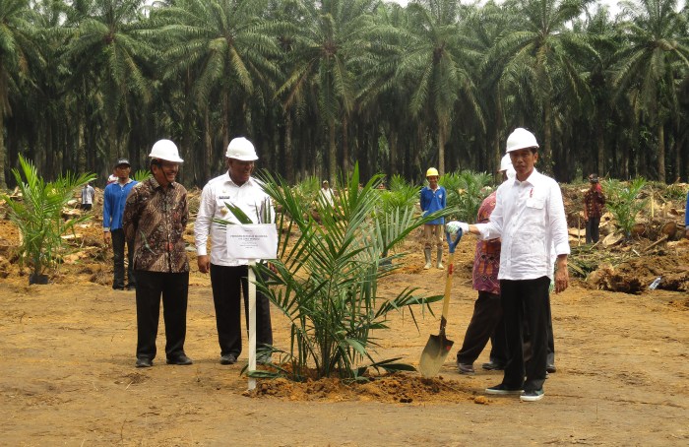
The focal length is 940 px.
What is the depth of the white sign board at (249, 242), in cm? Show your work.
Edges: (226, 241), (278, 241)
Physical span ≈ 36.5 cm
Span in pixels = 278 - 226 = 52 px
Depth = focal length * physical span / span in pixels = 940 * 36.5 / 52 = 659.8 cm
